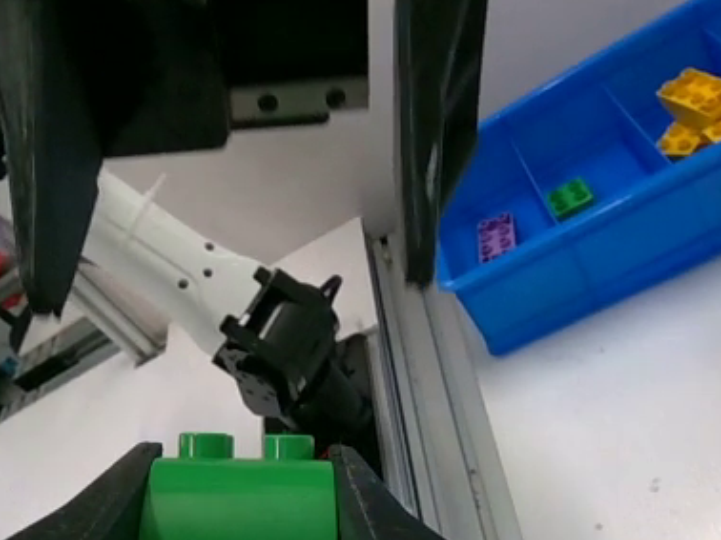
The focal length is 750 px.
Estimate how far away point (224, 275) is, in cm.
52.1
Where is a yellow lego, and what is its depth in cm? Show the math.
Position in the image: (700, 98)
Edges: (691, 126), (709, 75)
Size in pixels = √((709 − 691)² + (126 − 75)²) = 54 px
Actual size ≈ 4.1 cm
Distance = focal length × actual size / size in pixels = 750 × 4.1 / 54 = 56.9 cm
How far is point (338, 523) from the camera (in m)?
0.120
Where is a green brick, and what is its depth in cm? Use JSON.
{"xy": [569, 197], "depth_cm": 61.0}
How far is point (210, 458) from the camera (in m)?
0.131
